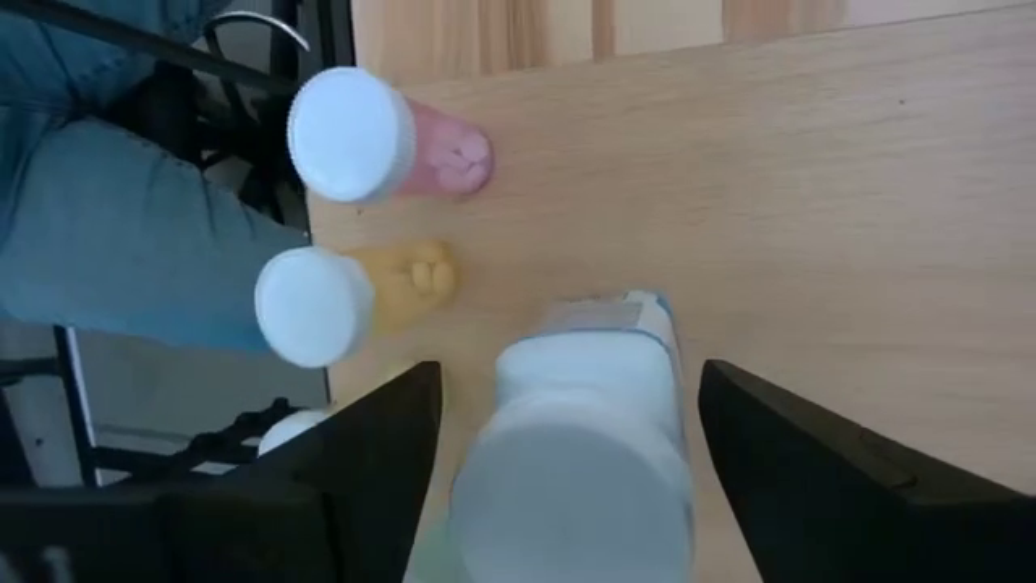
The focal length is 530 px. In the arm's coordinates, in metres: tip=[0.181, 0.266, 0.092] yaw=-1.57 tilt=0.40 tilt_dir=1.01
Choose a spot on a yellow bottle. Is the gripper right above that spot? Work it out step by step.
Yellow bottle: pixel (335, 298)
Going straight down, the gripper lands at: (575, 386)
Offset right in the image ≈ -0.050 m
Offset up in the image ≈ 0.017 m
Image right, in the arm's axes = (cos(yaw), sin(yaw)) = (cos(-1.57), sin(-1.57)) = (0.001, -1.000)
Image up, in the arm's axes = (-sin(yaw), cos(yaw)) = (1.000, 0.001)
Move = offset right * image right + offset up * image up = -0.050 * (0.001, -1.000) + 0.017 * (1.000, 0.001) = (0.017, 0.050) m
Goal = tip + move = (0.181, 0.266) + (0.017, 0.050) = (0.198, 0.316) m
Distance to move = sqrt(0.017^2 + 0.050^2) = 0.053 m
Lined up (within 0.02 m)? 0.053 >= 0.02, so no
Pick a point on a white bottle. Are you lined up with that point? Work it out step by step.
White bottle: pixel (570, 504)
Going straight down, the gripper lands at: (575, 386)
Offset right in the image ≈ 0.006 m
Offset up in the image ≈ -0.010 m
Image right, in the arm's axes = (cos(yaw), sin(yaw)) = (cos(-1.57), sin(-1.57)) = (0.001, -1.000)
Image up, in the arm's axes = (-sin(yaw), cos(yaw)) = (1.000, 0.001)
Move = offset right * image right + offset up * image up = 0.006 * (0.001, -1.000) + (-0.010) * (1.000, 0.001) = (-0.010, -0.006) m
Goal = tip + move = (0.181, 0.266) + (-0.010, -0.006) = (0.171, 0.260) m
Distance to move = sqrt((-0.010)^2 + (-0.006)^2) = 0.012 m
Lined up (within 0.02 m)? 0.012 < 0.02, so yes
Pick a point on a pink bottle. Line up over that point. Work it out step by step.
Pink bottle: pixel (379, 146)
Going straight down, the gripper lands at: (575, 386)
Offset right in the image ≈ -0.037 m
Offset up in the image ≈ 0.048 m
Image right, in the arm's axes = (cos(yaw), sin(yaw)) = (cos(-1.57), sin(-1.57)) = (0.001, -1.000)
Image up, in the arm's axes = (-sin(yaw), cos(yaw)) = (1.000, 0.001)
Move = offset right * image right + offset up * image up = -0.037 * (0.001, -1.000) + 0.048 * (1.000, 0.001) = (0.048, 0.037) m
Goal = tip + move = (0.181, 0.266) + (0.048, 0.037) = (0.229, 0.303) m
Distance to move = sqrt(0.048^2 + 0.037^2) = 0.061 m
Already lined up (within 0.02 m)? 0.061 >= 0.02, so no
